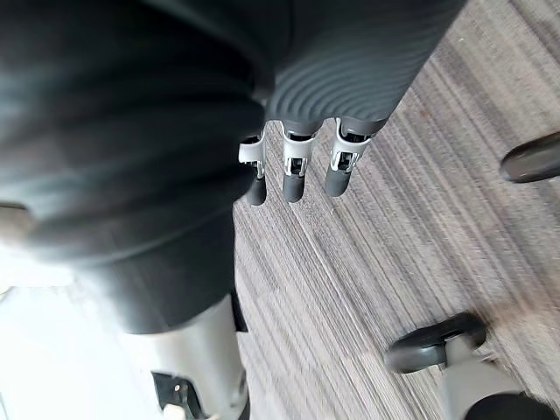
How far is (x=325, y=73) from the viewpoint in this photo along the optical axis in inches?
2.88

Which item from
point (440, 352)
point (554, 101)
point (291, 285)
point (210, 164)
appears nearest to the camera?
point (210, 164)

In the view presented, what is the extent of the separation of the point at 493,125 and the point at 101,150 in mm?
632

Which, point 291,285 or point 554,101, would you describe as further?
point 291,285

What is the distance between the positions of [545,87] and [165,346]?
0.666 m

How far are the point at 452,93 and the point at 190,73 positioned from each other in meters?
0.616

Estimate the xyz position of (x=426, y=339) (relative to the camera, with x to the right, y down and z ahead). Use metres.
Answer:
(0.318, 0.244, 0.549)

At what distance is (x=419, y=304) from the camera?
0.578 m

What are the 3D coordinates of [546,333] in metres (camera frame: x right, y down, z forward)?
(0.504, 0.208, 0.479)

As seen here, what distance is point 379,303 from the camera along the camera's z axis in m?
0.619

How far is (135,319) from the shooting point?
0.060m

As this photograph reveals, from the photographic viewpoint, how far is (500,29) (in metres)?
0.454

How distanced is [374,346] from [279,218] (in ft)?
1.277

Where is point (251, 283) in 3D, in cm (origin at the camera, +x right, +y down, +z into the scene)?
(-6.4, 19.0, 79.9)

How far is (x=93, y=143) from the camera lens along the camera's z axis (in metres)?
0.044

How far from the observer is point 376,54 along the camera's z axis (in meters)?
0.070

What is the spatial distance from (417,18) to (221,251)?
0.074 m

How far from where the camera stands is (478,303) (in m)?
0.526

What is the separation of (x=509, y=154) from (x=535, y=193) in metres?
0.082

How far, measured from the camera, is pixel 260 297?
0.787 m

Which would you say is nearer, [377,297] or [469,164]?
[469,164]

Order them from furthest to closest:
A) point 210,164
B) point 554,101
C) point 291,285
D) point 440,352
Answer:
point 291,285 > point 440,352 > point 554,101 > point 210,164
